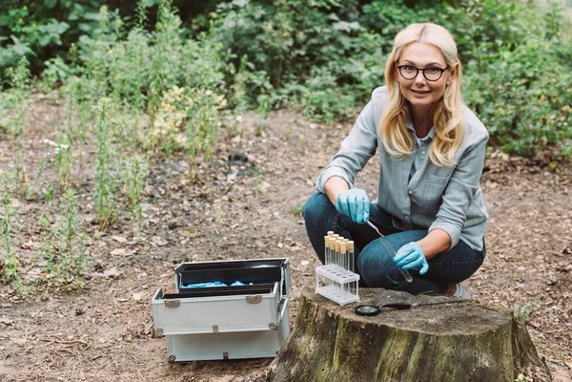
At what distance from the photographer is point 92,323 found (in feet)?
10.4

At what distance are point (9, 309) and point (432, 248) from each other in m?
2.13

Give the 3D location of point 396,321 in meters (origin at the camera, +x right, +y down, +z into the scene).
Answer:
(0.37, 0.44, 2.16)

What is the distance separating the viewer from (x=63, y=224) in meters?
3.85

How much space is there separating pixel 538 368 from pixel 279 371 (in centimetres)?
95

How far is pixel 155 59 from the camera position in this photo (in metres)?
5.60

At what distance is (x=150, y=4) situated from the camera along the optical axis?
6.94 meters

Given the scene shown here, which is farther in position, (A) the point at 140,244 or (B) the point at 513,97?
(B) the point at 513,97

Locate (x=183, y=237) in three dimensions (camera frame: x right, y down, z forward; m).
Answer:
(-0.67, 0.30, 4.19)

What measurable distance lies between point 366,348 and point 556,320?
1.47 meters

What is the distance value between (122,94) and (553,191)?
4.17m

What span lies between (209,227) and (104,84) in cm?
224

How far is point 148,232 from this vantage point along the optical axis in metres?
4.19

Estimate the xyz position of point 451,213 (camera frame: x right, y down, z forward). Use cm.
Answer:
(66, 9, 253)

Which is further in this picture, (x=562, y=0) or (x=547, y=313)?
(x=562, y=0)

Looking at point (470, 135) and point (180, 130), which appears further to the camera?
point (180, 130)

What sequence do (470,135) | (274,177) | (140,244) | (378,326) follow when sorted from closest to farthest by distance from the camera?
(378,326)
(470,135)
(140,244)
(274,177)

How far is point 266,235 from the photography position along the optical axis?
4301 mm

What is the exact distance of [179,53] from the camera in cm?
626

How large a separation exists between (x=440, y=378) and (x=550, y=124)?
403 centimetres

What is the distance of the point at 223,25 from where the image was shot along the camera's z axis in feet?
22.5

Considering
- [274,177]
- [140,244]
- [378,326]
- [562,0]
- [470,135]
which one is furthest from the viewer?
[562,0]

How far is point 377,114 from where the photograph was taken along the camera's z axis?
9.05 ft
